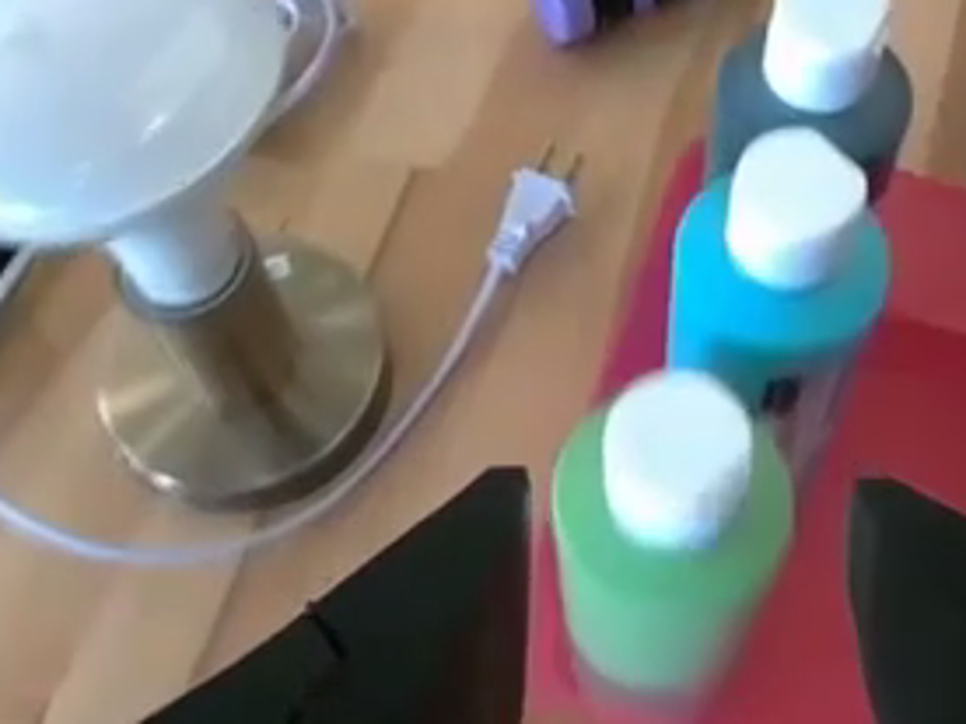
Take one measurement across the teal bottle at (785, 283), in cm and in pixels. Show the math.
Real size ≈ 4.7 cm
Opposite edges: (694, 207), (858, 344)
Size in the image = sqrt((858 - 694)^2 + (344 - 207)^2) = 214 px
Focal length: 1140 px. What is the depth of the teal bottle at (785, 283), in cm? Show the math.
Distance from the camera = focal length * real size / size in the image = 1140 * 4.7 / 214 = 25.0 cm
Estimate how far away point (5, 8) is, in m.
0.252
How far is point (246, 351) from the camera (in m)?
0.349
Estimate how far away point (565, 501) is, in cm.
22.6
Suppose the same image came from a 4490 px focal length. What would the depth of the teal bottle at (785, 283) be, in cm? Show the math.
Distance from the camera = focal length * real size / size in the image = 4490 * 4.7 / 214 = 98.6 cm
